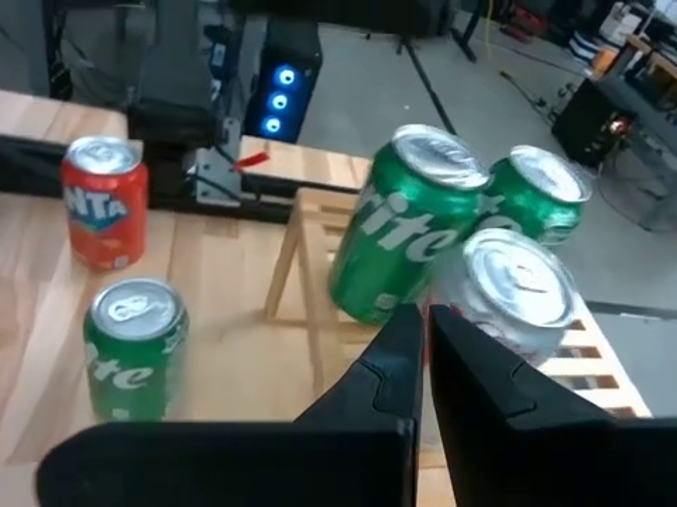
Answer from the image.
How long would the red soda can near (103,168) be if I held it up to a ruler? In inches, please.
5.0 inches
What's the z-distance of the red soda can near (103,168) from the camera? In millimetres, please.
382 millimetres
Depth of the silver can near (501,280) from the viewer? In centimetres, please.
18.9 centimetres
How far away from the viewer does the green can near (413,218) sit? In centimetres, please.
23.8 centimetres
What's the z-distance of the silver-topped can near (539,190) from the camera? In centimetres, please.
26.7 centimetres
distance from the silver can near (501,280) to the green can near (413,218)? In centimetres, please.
6.6 centimetres
